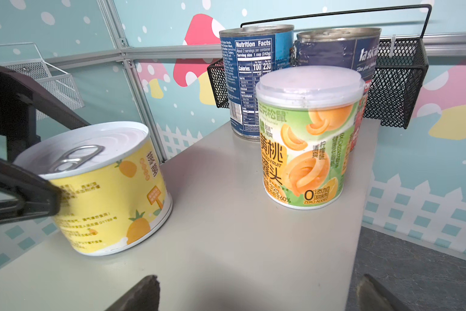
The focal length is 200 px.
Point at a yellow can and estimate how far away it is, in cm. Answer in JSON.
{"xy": [98, 160], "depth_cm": 11.7}
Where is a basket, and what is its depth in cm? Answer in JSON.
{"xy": [400, 71], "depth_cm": 26.7}
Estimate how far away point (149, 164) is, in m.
0.144
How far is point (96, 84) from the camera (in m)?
0.706
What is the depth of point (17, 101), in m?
0.152
